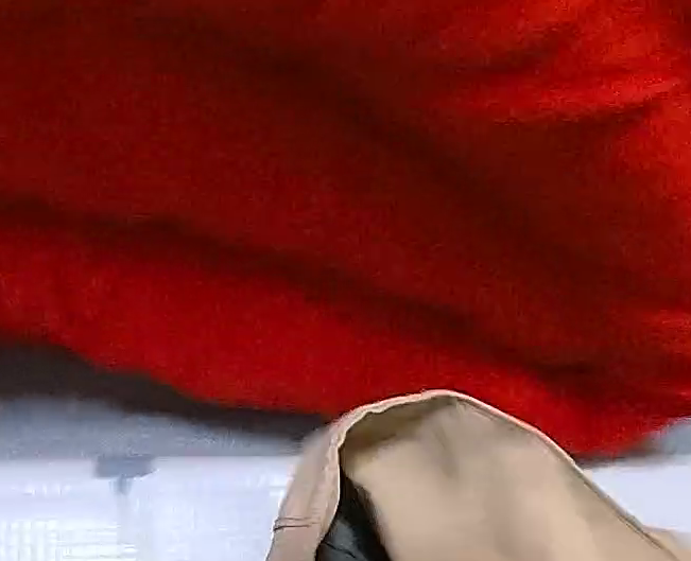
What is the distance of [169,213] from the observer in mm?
160

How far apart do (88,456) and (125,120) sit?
0.366ft

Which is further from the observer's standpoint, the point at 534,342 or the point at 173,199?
the point at 534,342

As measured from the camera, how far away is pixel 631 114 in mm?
124

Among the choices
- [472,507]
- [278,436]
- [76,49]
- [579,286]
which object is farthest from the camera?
[278,436]

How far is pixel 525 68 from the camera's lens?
0.117 meters

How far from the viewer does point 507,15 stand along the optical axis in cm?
11.0

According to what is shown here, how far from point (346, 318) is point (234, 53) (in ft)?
0.286

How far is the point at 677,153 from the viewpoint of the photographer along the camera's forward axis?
5.17 inches

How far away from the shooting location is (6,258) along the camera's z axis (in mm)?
164

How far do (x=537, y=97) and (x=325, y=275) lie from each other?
8.0 cm

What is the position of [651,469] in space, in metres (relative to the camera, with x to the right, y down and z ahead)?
(0.118, 0.065, 0.223)

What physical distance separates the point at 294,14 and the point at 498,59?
37mm

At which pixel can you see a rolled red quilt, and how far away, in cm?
(134,69), 12.6 cm

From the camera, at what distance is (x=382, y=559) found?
14.0 centimetres

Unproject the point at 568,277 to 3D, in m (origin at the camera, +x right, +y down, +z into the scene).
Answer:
(0.058, -0.003, 0.166)

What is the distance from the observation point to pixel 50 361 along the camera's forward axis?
21.7 cm
